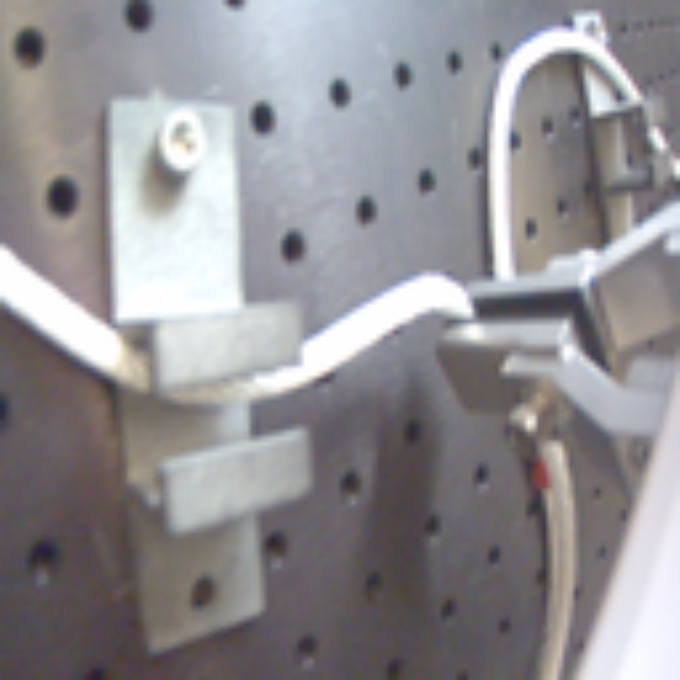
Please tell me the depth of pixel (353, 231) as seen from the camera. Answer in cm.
I'd estimate 14.6 centimeters.

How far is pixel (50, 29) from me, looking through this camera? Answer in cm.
About 9.7 centimeters from the camera.

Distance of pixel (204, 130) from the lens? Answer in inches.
Approximately 4.6 inches.

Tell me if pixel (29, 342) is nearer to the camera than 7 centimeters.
nope

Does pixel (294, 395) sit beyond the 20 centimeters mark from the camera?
nope

